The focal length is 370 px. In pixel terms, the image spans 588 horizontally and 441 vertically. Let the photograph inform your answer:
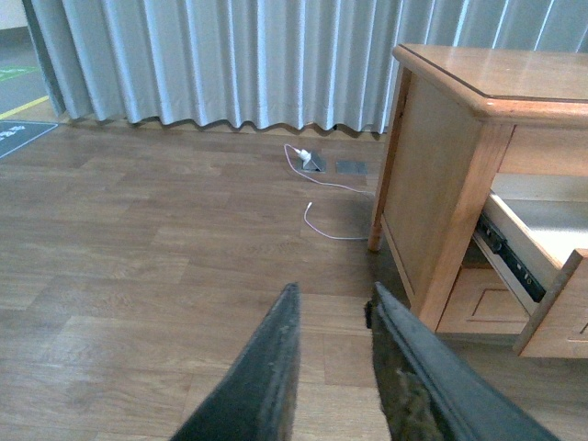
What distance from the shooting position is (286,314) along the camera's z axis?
0.08 meters

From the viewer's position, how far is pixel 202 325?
78.4 cm

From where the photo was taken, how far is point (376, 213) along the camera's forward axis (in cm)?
95.5

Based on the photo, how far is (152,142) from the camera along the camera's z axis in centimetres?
161.8

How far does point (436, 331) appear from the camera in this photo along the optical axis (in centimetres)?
63.0

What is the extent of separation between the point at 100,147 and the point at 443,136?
1.48 meters

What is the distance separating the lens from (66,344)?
2.393ft

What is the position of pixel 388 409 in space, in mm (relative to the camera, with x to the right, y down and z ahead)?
(21, 42, 83)

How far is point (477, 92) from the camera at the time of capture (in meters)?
0.42

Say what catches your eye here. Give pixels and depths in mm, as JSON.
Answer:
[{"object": "nightstand", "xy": [441, 165], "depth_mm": 542}]

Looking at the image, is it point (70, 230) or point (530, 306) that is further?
point (70, 230)

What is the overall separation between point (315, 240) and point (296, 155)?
61.3 cm

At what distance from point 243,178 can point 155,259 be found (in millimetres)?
512

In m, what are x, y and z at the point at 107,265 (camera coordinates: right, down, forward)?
(-0.480, 0.100, 0.937)

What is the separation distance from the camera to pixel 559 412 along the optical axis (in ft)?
2.10

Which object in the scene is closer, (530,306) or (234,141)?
(530,306)

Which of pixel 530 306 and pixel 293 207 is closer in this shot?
pixel 530 306

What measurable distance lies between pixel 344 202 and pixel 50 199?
97.2 centimetres
